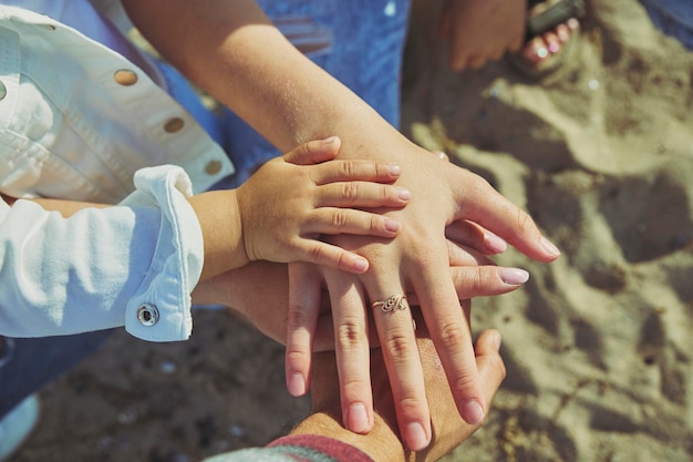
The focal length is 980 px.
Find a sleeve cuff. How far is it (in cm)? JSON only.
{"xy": [167, 258], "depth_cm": 57.5}
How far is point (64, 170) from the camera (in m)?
0.64
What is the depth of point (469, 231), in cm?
63.1
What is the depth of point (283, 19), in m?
0.76
